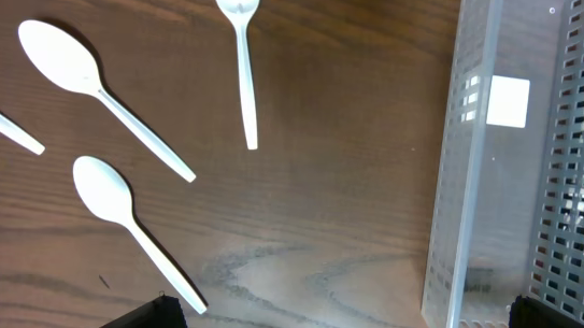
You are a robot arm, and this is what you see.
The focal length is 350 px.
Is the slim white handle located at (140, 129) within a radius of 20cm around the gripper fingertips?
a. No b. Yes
a. No
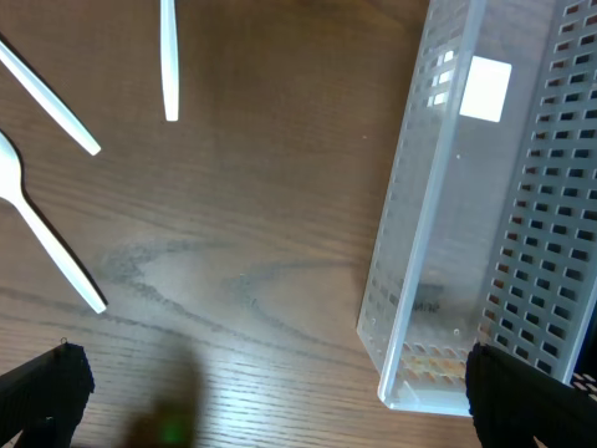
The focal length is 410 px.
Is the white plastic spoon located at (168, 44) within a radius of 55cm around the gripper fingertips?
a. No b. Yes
b. Yes
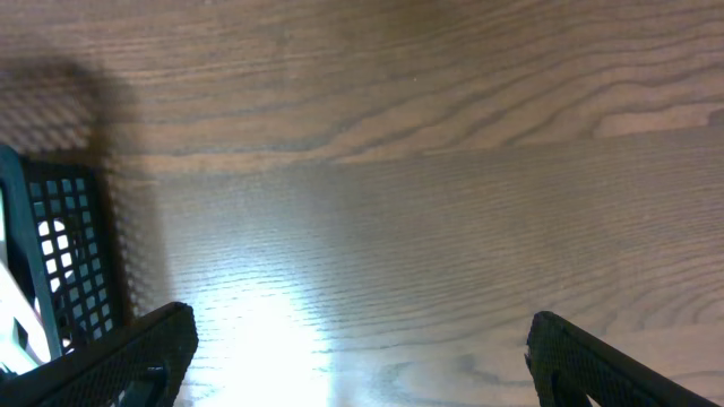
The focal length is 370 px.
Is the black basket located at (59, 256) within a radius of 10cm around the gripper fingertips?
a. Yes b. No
b. No
